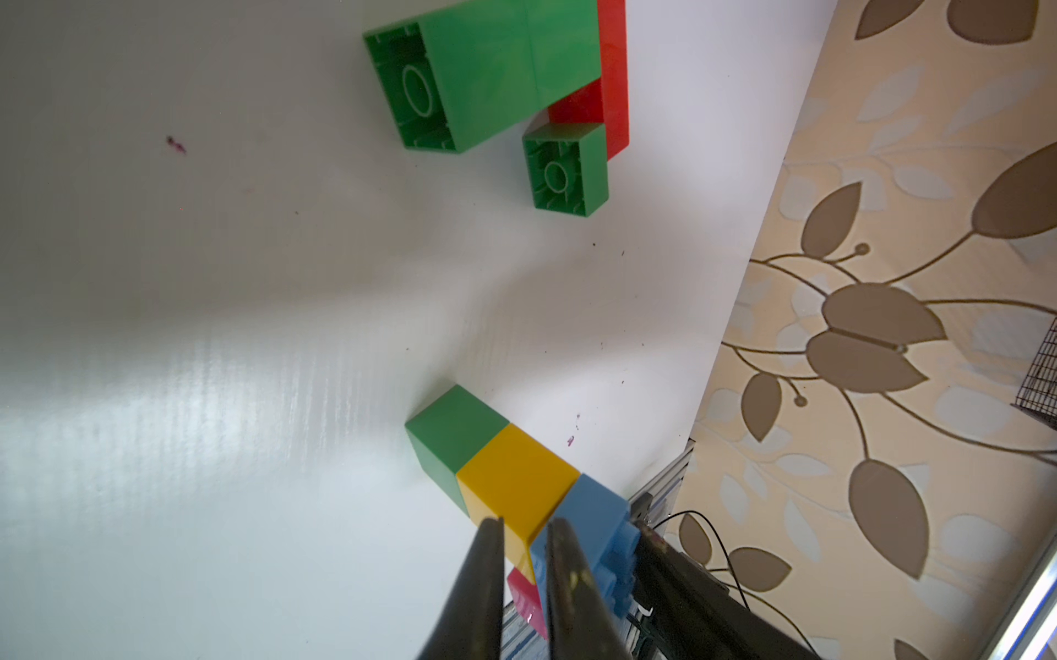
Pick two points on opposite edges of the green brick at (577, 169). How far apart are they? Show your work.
Actual size ≈ 3.6 cm
Edges: (528, 171), (607, 168)
Size in the image = √((607 - 528)² + (171 - 168)²) = 79 px
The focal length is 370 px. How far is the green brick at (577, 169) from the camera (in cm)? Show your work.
Depth = focal length · actual size / size in the image = 370 · 3.6 / 79 = 16.9 cm
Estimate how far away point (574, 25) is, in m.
0.125
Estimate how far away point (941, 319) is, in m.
0.482
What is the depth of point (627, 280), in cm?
27.9
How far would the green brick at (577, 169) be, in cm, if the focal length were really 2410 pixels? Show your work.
Depth = focal length · actual size / size in the image = 2410 · 3.6 / 79 = 109.8 cm
